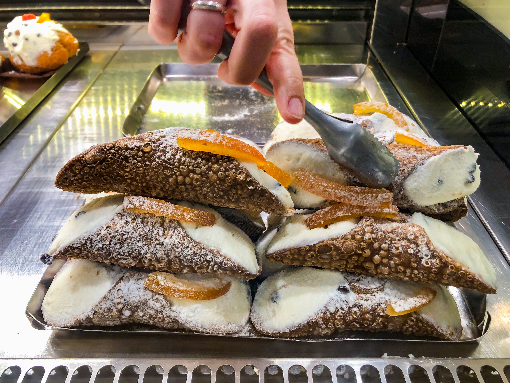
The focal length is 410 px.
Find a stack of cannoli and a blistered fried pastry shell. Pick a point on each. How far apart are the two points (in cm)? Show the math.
Stack of cannoli: at (301, 253), depth: about 24.8 cm
Blistered fried pastry shell: at (171, 174), depth: about 25.0 cm
Gap in the image plane: about 9.3 cm
Depth gap = 25.0 - 24.8 = 0.2 cm
Straight-line distance = sqrt(gap in the image plane^2 + depth gap^2) = sqrt(9.3^2 + 0.2^2) = 9.3 cm
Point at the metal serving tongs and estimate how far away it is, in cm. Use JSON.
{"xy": [340, 137], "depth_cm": 25.3}
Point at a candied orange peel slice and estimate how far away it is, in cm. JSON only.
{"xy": [341, 190], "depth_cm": 25.4}
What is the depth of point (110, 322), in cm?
25.8
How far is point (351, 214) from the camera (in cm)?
25.2
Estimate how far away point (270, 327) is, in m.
0.254
